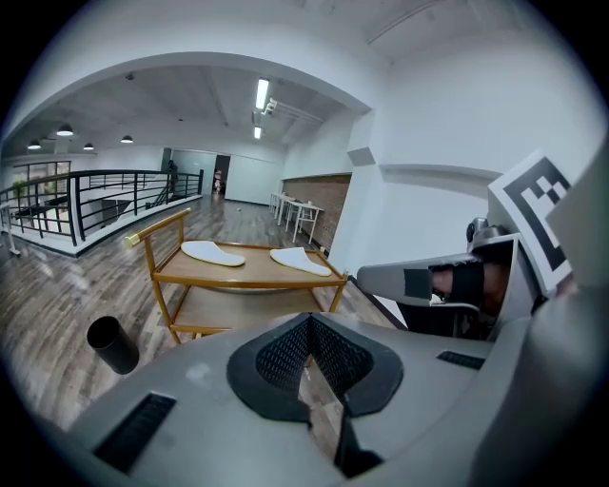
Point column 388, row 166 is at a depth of 1.34 m.
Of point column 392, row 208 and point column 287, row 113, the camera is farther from point column 287, row 113.
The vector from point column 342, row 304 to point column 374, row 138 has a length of 1.80 m.
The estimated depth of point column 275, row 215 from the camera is 4.56 m.
